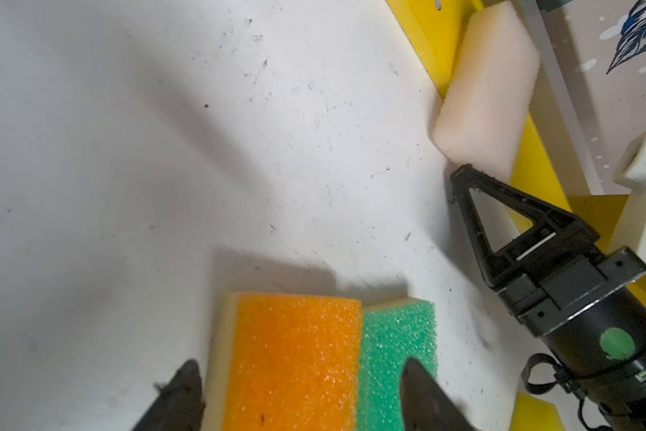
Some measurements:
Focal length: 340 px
How big is the pale sponge at (479, 126) along its longest side?
1. 12.5 cm 2. 3.0 cm 3. 6.1 cm 4. 25.3 cm
1
Need to know the nearer one: the orange sponge at (282, 374) or the pale sponge at (479, 126).
1. the pale sponge 2. the orange sponge
2
How far are the rough green sponge at (398, 323) and the orange sponge at (282, 374) from each other?
1. 3.8 cm 2. 7.8 cm
2
